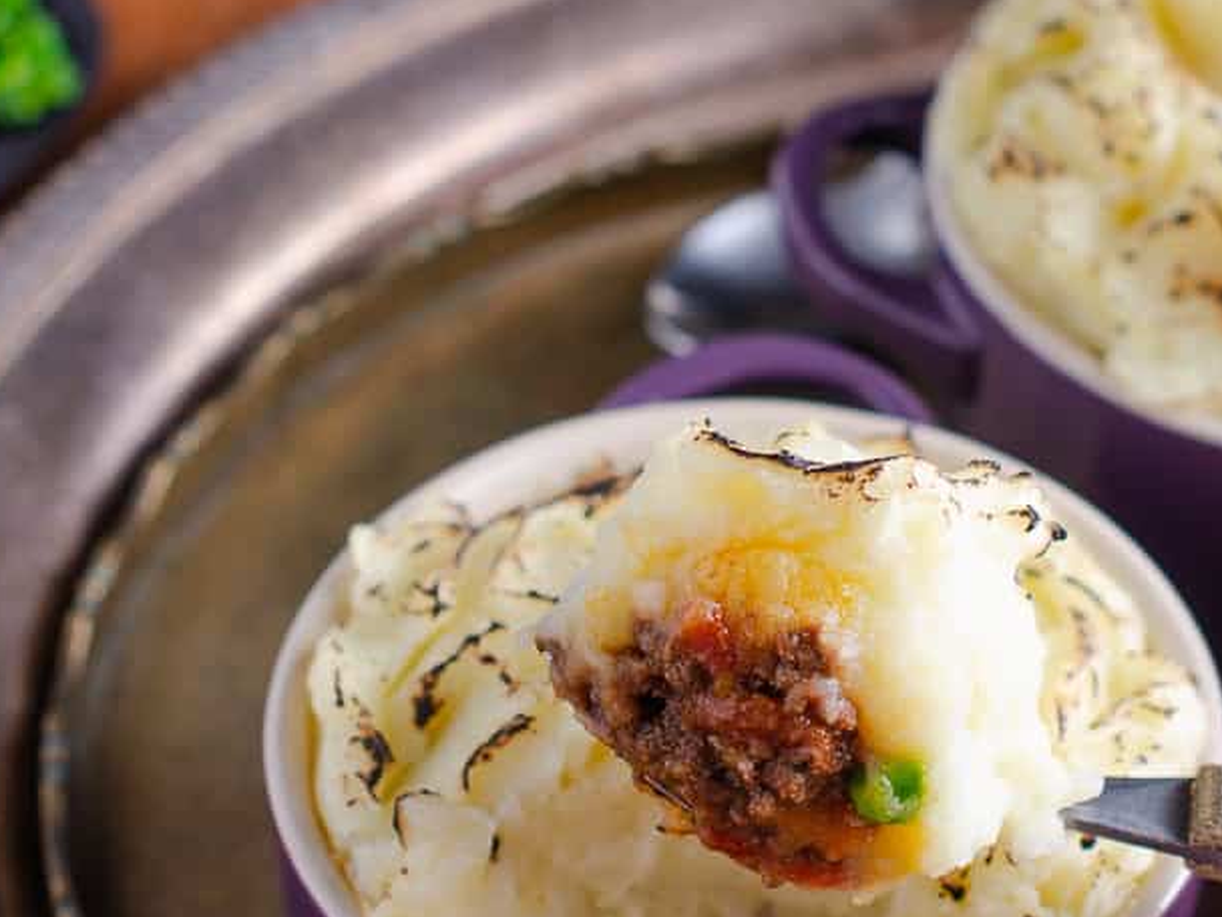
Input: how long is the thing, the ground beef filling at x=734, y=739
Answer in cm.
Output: Physically, the ground beef filling at x=734, y=739 is about 3.5 centimetres in length.
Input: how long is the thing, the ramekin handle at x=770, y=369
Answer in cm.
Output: Physically, the ramekin handle at x=770, y=369 is about 3.7 centimetres in length.
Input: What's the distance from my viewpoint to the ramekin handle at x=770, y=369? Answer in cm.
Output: In this image, the depth of the ramekin handle at x=770, y=369 is roughly 42.0 centimetres.
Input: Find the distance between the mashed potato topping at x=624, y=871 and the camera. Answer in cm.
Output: From where the picture was taken, the mashed potato topping at x=624, y=871 is about 36.2 centimetres away.
